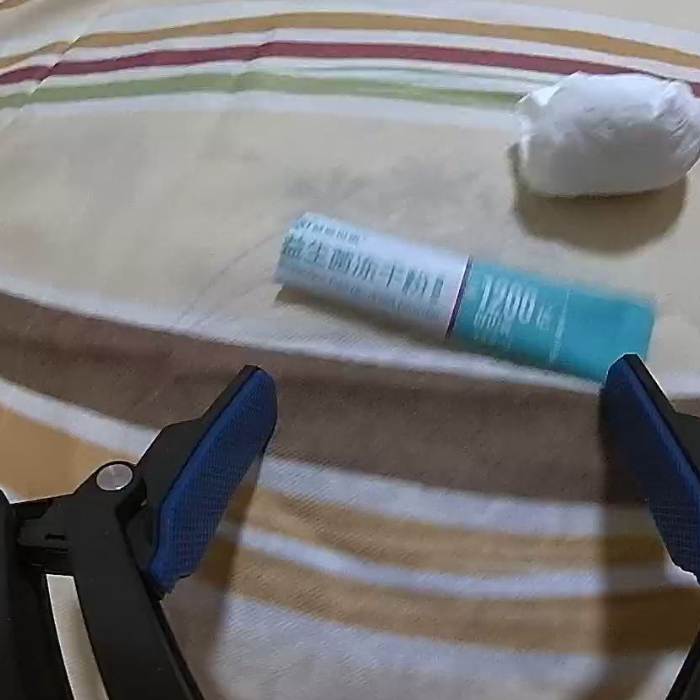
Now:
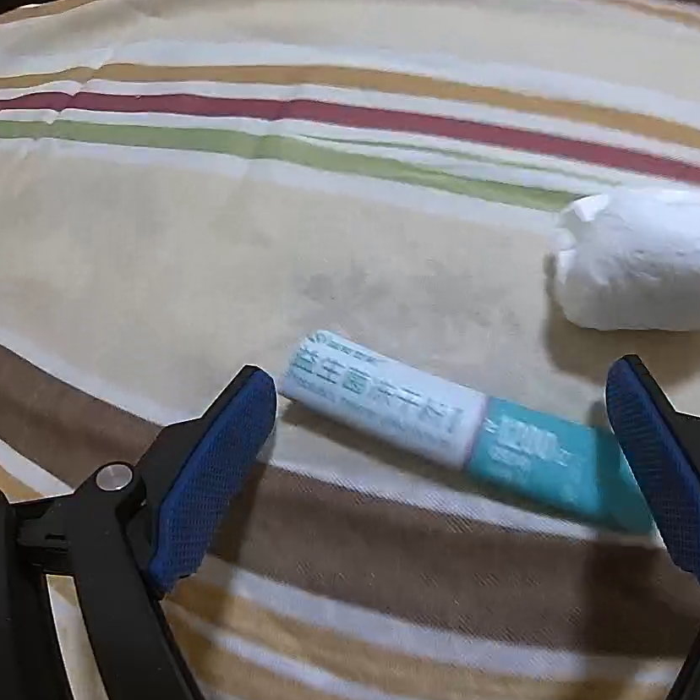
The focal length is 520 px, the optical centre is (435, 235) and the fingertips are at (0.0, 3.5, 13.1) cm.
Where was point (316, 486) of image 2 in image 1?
[313, 362]
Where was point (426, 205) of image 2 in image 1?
[397, 114]
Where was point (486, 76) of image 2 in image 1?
[443, 11]
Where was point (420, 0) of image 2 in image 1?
out of view
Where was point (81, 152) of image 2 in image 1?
[65, 111]
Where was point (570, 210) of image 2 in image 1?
[527, 98]
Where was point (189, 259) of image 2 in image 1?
[178, 183]
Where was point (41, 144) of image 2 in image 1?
[24, 110]
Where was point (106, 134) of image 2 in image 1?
[88, 93]
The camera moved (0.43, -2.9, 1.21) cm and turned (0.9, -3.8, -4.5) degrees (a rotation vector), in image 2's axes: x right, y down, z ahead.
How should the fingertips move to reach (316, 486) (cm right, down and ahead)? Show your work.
In image 1: (313, 362)
Lens distortion: too large to triangulate
Depth ≈ 11.1 cm
Right of the camera ≈ -2.8 cm
Down from the camera ≈ 5.9 cm
Offset = (right, down, depth) - fingertips = (-2.8, 5.9, 11.1) - (0.0, 3.5, 13.1) = (-2.8, 2.4, -2.0) cm
Would the fingertips close on that exact spot? no
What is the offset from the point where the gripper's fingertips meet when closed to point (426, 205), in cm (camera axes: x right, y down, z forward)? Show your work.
In image 1: (397, 114)
Lens distortion: small
Without the rotation = (397, 114) rotated by (-0.9, 3.8, 4.5) degrees = (441, 122)
Shift in y = 122 - 205 = -83 px
Pixels from centre = 122 - 235 = -113 px
Depth = (focal length · move down - pixels from centre · move ahead) / shift = (520 · (-2.9) - (-113) · 1.21) / (-83) = (-1508 - (-136.73)) / (-83) = -1371.27 / (-83) = 16.5 cm
Right of the camera = (x - centre x) · depth / focal length = (426 - 435) · 16.5 / 520 = -0.3 cm
Down from the camera = (y - centre y) · depth / focal length = (205 - 235) · 16.5 / 520 = -1.0 cm
Offset = (right, down, depth) - fingertips = (-0.3, -1.0, 16.5) - (0.0, 3.5, 13.1) = (-0.3, -4.5, 3.4) cm
Would the fingertips close on that exact spot? no
